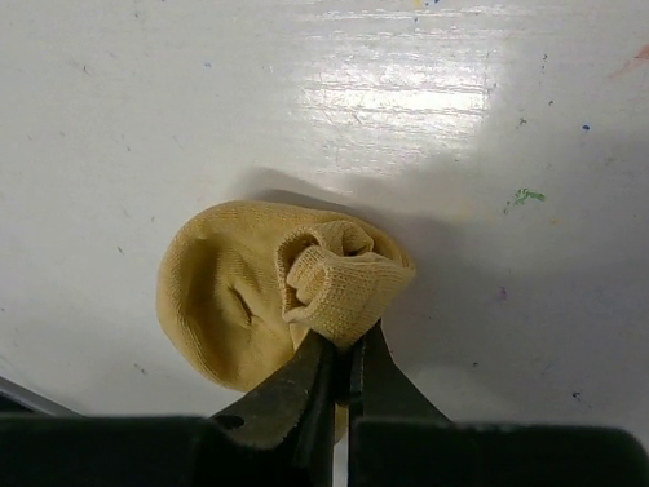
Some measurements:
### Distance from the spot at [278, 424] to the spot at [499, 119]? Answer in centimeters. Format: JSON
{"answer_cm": 8.0}

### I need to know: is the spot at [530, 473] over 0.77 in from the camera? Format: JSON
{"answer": true}

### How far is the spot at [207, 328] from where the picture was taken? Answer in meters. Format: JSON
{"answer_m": 0.166}

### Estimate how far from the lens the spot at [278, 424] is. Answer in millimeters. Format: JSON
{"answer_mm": 73}

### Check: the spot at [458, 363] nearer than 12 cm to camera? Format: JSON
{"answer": false}

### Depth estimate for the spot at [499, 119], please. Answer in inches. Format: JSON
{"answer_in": 4.4}

